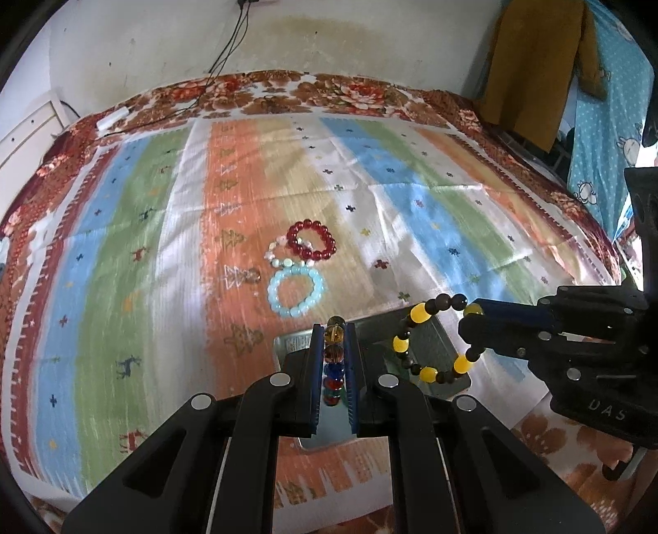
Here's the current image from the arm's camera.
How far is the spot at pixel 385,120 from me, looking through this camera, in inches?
Approx. 30.2 inches.
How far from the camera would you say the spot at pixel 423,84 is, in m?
Approx. 0.958 metres.
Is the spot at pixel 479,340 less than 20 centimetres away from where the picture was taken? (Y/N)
Y.
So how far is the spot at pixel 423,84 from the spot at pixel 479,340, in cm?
Approx. 133.3 centimetres.
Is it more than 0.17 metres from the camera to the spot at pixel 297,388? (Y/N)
N.
